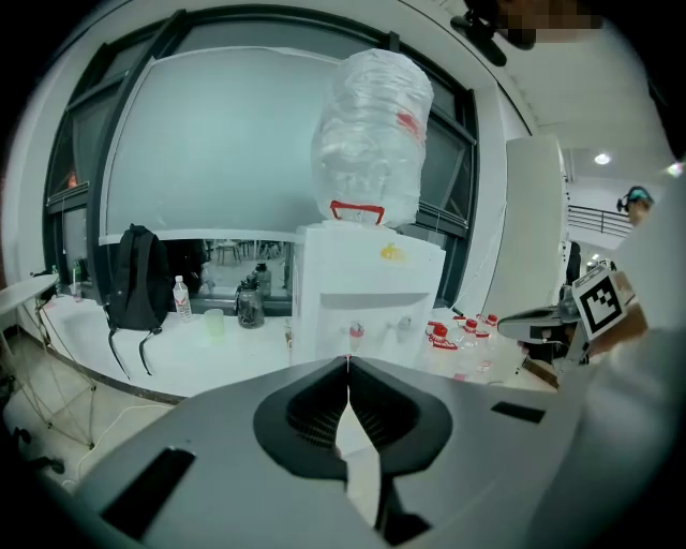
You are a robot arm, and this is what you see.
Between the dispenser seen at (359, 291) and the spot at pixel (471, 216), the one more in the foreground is the dispenser seen at (359, 291).
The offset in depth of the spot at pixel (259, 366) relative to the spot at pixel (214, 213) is -0.130 m.
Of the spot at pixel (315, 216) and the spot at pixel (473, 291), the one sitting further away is the spot at pixel (473, 291).
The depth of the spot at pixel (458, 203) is 1.175 m.
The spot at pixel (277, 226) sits 0.769 m from the camera.
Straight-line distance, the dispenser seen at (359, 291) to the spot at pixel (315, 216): 0.673 m.
